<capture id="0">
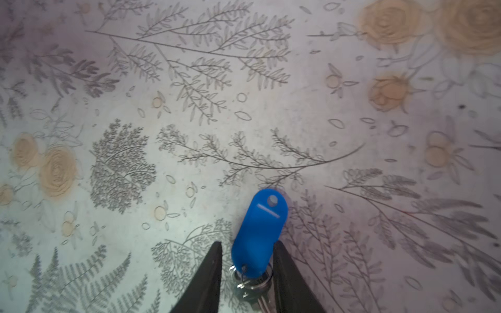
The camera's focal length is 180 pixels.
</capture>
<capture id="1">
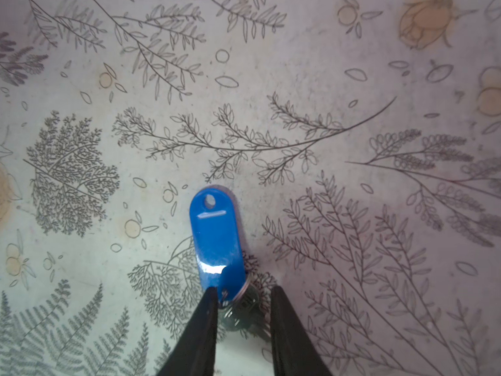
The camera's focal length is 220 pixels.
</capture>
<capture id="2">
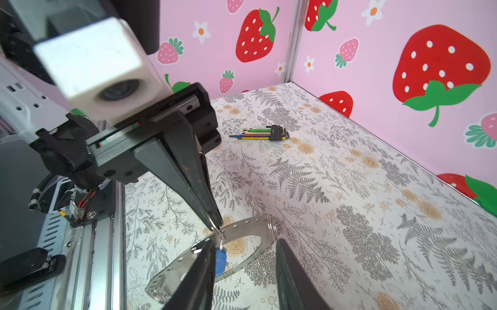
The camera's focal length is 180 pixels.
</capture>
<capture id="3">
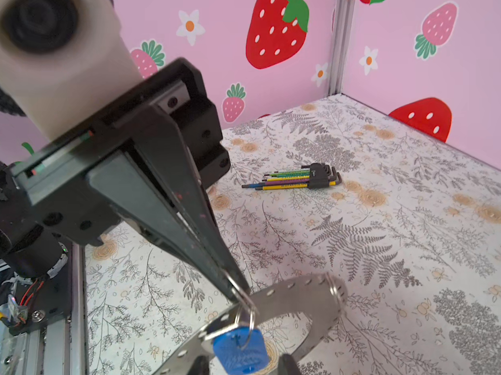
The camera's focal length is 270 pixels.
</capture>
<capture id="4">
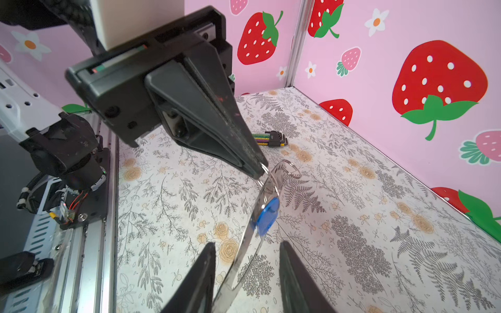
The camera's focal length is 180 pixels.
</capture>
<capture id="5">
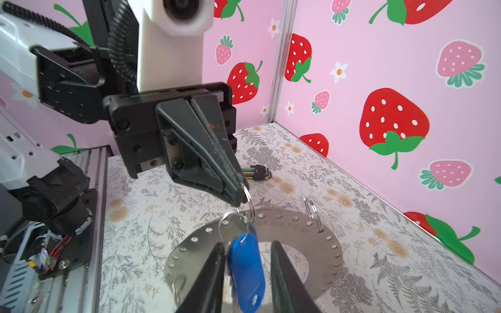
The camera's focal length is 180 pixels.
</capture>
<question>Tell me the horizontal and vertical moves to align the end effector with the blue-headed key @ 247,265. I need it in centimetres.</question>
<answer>right: 0.1 cm / down: 0.5 cm</answer>
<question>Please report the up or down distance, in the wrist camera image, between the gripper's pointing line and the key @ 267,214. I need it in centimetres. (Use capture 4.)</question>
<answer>up: 0.2 cm</answer>
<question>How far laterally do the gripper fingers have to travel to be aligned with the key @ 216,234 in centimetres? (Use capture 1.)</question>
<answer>left: 1.2 cm</answer>
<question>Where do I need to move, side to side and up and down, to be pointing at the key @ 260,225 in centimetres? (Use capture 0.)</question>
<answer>right: 0.9 cm / up: 0.7 cm</answer>
